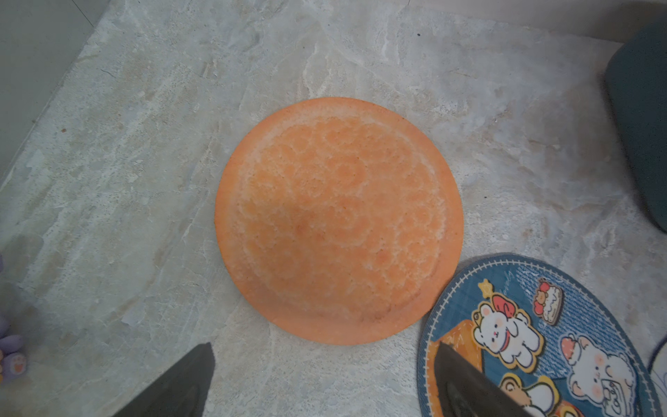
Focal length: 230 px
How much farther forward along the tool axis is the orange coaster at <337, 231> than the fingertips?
Around 0.099 m.
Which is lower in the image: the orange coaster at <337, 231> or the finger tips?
The finger tips.
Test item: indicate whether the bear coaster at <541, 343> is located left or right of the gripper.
Right.
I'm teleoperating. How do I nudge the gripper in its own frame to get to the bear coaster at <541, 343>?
0.166 m to the right, 0.076 m down and 0.056 m forward.
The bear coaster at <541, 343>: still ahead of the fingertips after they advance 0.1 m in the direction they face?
No.
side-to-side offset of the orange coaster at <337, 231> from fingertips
0.009 m to the right.
